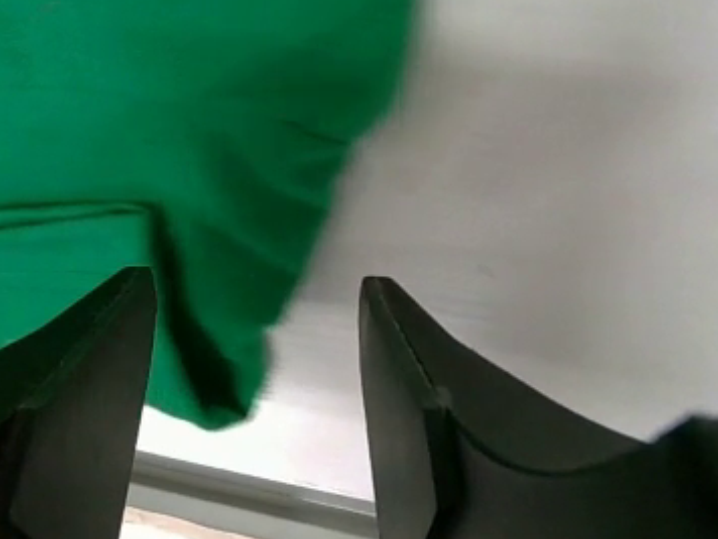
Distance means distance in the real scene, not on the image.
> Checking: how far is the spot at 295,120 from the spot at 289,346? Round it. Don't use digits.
Seven centimetres
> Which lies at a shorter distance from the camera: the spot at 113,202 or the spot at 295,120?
The spot at 295,120
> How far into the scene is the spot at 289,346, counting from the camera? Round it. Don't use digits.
Nineteen centimetres
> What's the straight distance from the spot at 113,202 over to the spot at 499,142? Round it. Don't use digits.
Eight centimetres
